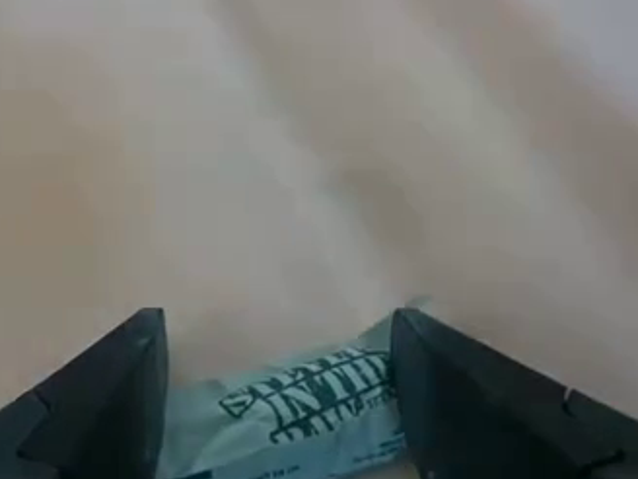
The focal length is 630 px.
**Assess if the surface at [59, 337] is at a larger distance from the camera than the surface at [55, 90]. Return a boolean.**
false

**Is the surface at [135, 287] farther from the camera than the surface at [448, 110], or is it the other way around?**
surface at [448, 110]

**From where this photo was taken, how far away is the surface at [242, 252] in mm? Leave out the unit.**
113

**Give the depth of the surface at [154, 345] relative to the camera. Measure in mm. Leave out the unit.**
91

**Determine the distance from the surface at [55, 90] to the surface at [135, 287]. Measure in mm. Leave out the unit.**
48

